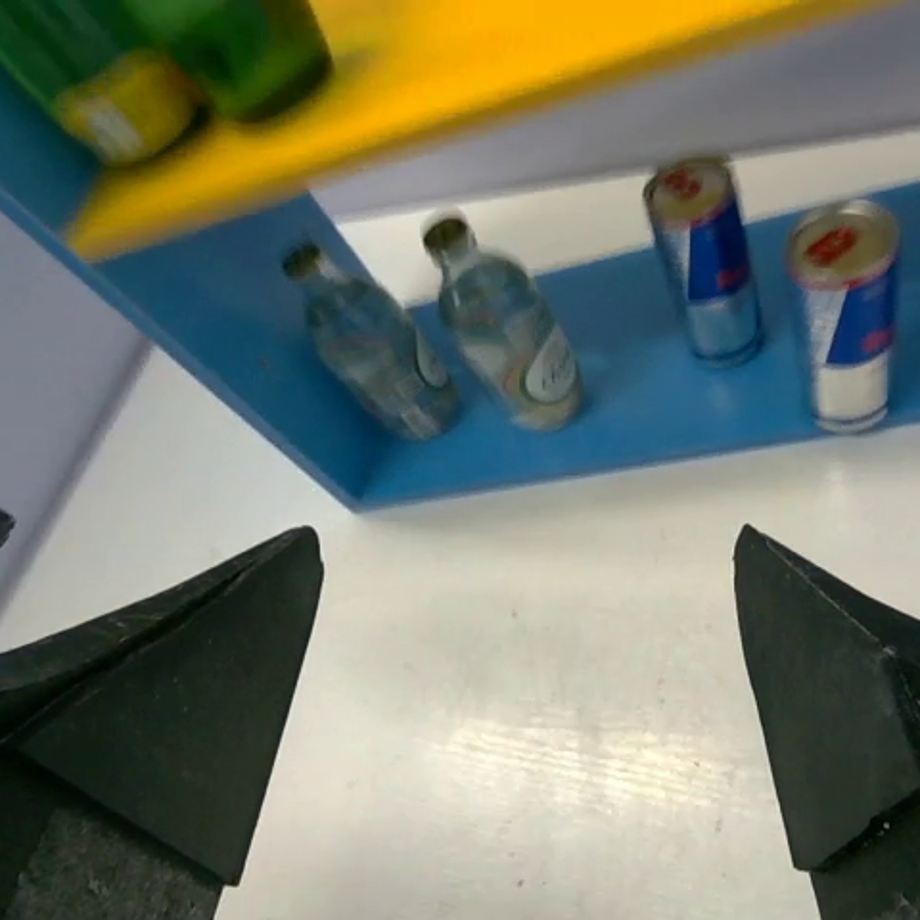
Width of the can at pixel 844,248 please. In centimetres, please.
Around 4.6 cm, I'd say.
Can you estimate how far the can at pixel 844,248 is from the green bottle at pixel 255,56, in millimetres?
About 279 mm apart.
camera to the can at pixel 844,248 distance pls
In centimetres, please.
35.6 cm.
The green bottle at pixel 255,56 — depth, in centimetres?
It's 32.2 cm away.
